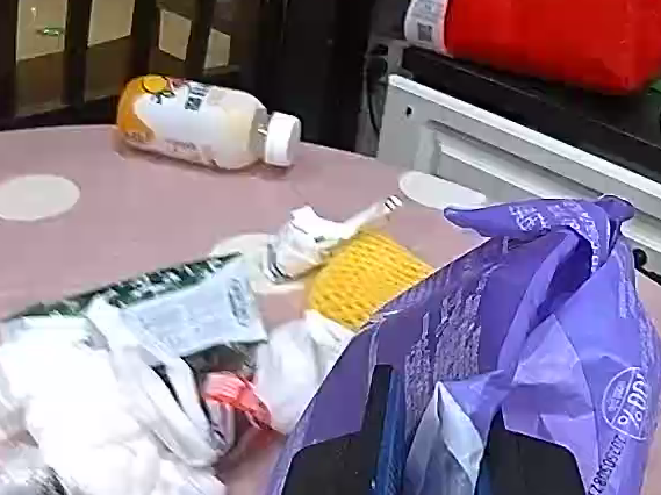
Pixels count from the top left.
- In a depth image where larger numbers mean farther from the camera, which would have the smaller value, the fallen drink bottle at pixel [203, 121] or the green packet at pixel [187, 309]?
- the green packet
- If the photo is rotated 90 degrees clockwise, which ends up farther right: the fallen drink bottle at pixel [203, 121] or the green packet at pixel [187, 309]?
- the fallen drink bottle
